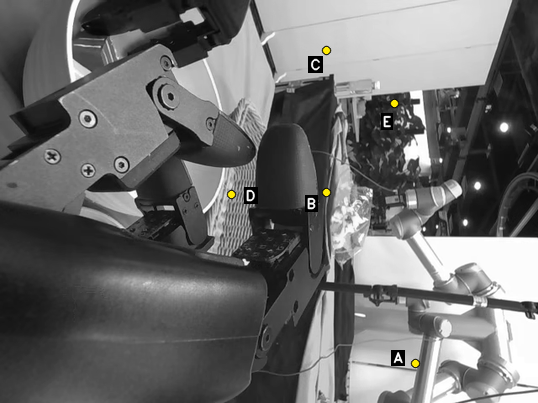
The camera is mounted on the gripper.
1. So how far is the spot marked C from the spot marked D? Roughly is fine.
~2.4m
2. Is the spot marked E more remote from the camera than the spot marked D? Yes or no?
yes
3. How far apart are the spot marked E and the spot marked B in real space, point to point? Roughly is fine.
~3.9m
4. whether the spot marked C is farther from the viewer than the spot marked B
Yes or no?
yes
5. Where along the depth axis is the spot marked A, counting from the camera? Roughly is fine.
~1.7m
